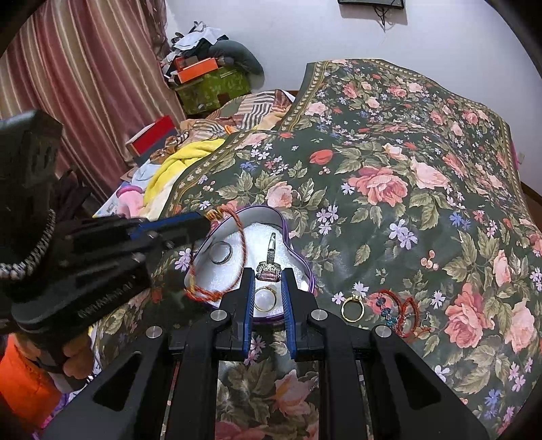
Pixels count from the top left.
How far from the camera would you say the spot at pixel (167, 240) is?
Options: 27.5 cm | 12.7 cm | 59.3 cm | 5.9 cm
12.7 cm

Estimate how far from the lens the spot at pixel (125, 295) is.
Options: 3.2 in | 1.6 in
3.2 in

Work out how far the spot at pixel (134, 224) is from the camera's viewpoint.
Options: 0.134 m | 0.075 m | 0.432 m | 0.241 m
0.134 m

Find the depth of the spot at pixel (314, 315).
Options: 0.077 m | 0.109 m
0.077 m

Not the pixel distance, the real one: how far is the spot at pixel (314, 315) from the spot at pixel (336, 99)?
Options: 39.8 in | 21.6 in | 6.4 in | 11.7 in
21.6 in

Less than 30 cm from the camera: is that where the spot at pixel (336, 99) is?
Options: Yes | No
No

